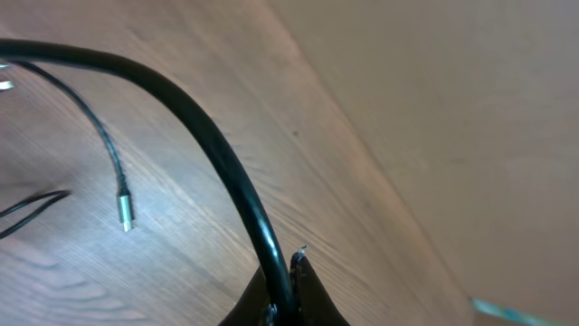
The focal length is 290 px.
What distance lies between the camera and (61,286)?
34.4 centimetres

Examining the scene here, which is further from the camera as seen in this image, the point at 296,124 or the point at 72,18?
the point at 296,124

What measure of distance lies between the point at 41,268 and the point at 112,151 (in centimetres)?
15.5

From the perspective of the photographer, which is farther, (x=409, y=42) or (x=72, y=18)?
(x=409, y=42)

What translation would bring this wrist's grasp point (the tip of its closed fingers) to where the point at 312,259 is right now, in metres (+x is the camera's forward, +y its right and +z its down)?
(0.496, 0.045, 0.159)

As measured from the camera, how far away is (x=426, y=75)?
52.3 centimetres

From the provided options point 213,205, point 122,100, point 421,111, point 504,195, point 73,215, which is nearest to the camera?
point 73,215

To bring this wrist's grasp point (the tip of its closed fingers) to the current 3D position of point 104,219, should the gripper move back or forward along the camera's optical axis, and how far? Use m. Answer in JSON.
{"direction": "forward", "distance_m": 0.281}

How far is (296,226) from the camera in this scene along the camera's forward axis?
57.2 cm

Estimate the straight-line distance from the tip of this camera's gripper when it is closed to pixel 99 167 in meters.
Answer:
0.376

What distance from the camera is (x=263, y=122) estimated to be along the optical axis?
1.781 ft

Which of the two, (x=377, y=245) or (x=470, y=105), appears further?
(x=377, y=245)

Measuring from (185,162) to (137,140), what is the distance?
0.073 metres

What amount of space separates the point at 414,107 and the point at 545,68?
0.204m

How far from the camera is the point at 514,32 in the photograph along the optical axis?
41.1cm

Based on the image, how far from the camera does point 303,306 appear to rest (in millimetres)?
61

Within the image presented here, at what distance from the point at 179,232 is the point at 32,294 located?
17.1 cm

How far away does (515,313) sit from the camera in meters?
0.959

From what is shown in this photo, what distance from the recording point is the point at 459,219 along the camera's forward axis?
761 mm

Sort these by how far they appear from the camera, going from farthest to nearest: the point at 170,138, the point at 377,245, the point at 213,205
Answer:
the point at 377,245 → the point at 213,205 → the point at 170,138

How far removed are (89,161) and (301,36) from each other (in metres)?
0.440

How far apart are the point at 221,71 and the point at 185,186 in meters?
0.200

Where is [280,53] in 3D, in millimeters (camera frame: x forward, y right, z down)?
(579, -21, -216)

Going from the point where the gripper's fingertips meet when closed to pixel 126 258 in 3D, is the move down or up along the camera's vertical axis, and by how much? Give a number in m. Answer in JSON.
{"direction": "down", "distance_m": 0.093}

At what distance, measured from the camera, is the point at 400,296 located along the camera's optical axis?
774 millimetres

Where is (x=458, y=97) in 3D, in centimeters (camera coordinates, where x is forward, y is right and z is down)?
(52.4, 30.1, -11.9)

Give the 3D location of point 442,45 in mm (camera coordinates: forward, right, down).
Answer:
(472, 247, -191)
